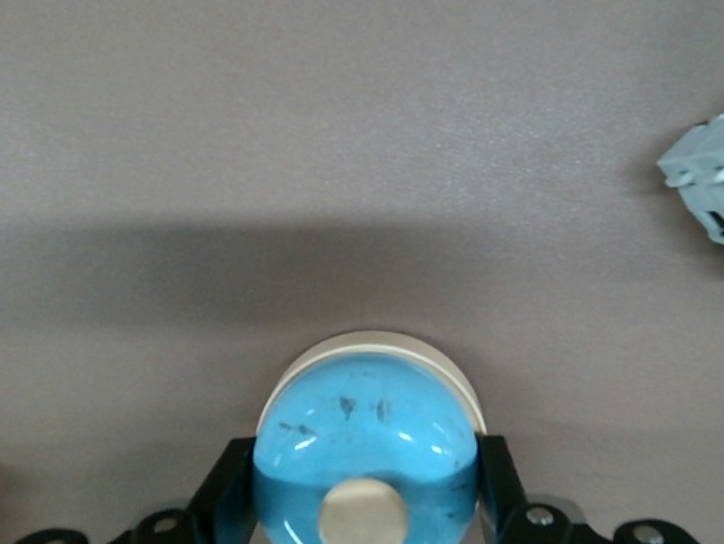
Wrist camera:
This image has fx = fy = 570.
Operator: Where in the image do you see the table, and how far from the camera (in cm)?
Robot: (372, 75), 15.5 centimetres
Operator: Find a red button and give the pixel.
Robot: This photo doesn't show any red button.
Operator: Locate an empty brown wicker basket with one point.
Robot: I can't see the empty brown wicker basket here.
